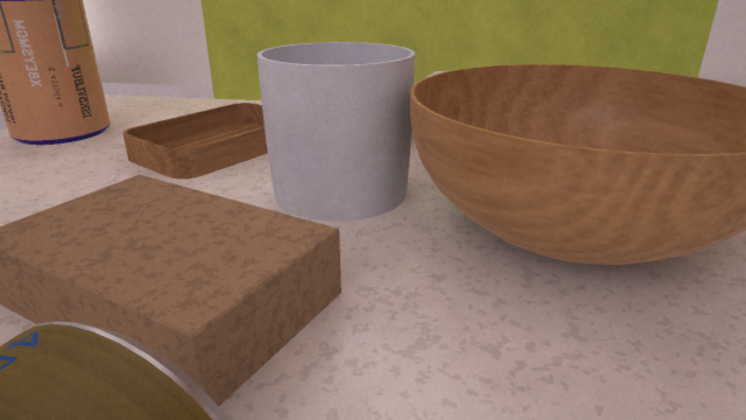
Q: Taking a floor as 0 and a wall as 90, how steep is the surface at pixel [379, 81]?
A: About 90 deg.
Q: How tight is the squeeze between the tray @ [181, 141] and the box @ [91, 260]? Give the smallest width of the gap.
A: About 7.3 cm.
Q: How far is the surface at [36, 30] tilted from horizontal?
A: About 90 deg.
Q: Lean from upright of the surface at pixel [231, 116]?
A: About 0 deg.
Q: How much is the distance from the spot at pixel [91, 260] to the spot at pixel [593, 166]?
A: About 17.6 cm.
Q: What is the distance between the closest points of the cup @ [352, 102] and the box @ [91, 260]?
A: About 5.0 cm.
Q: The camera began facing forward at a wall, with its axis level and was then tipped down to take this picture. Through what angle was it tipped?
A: About 25 deg.
